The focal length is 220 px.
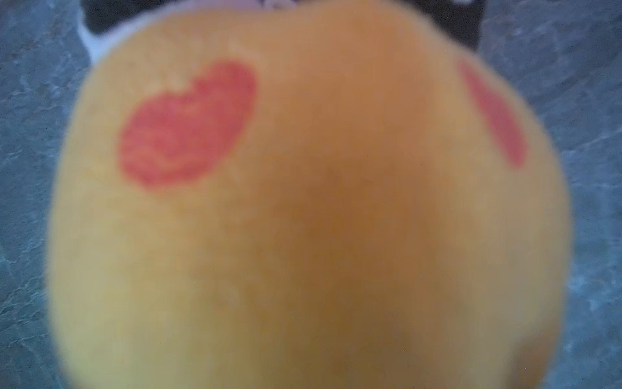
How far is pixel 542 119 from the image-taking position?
0.315ft

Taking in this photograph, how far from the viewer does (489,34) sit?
0.093m

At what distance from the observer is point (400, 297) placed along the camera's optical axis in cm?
3.9

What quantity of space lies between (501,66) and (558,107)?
0.100 ft

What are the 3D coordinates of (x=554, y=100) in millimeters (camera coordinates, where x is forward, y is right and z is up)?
(95, 107, 36)

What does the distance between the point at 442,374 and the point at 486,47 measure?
0.116 meters

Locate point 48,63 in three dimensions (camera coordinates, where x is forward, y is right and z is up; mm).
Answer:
(104, -123, 56)

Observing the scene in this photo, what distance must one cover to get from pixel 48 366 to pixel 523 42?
0.289m

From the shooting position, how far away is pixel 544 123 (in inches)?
3.79

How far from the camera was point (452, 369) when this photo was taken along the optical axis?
4.0 cm

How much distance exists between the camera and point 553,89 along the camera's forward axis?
9.4cm

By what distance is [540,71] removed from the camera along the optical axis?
0.307 ft

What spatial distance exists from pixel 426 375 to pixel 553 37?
133mm

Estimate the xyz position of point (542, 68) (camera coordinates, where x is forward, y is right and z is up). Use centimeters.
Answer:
(9.3, 10.1, 4.8)

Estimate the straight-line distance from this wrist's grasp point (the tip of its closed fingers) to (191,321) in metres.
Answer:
0.069

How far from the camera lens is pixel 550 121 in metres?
0.096

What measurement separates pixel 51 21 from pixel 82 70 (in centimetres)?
2.4

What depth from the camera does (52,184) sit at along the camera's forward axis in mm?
112
